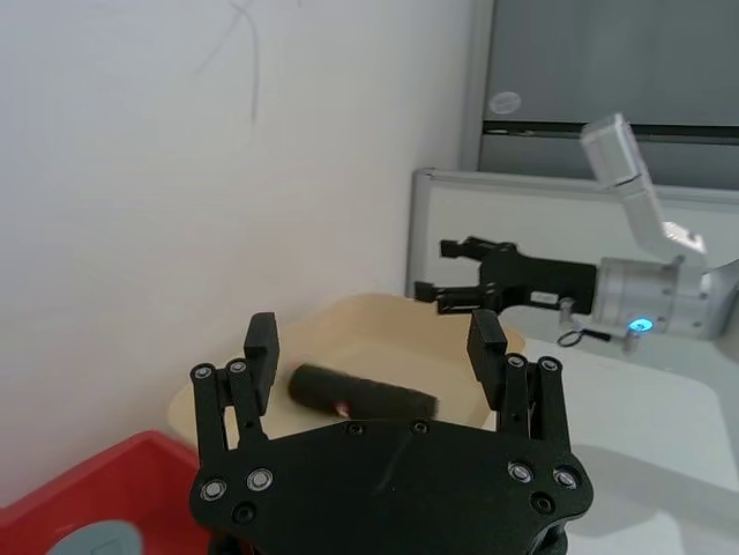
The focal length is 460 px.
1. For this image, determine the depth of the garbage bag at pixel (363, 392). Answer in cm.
46.6 centimetres.
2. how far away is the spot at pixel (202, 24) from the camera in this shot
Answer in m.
0.413 metres.
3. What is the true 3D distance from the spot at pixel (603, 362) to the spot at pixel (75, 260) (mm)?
609 millimetres.
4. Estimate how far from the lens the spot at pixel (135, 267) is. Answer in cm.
40.2 centimetres.
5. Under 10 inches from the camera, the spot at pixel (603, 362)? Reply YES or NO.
NO.
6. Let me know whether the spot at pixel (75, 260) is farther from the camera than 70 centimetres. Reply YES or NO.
NO.
